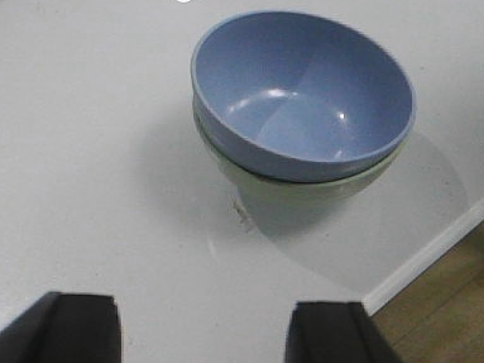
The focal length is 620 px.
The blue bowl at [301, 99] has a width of 5.0 inches.
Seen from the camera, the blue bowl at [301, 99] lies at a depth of 16.9 inches.
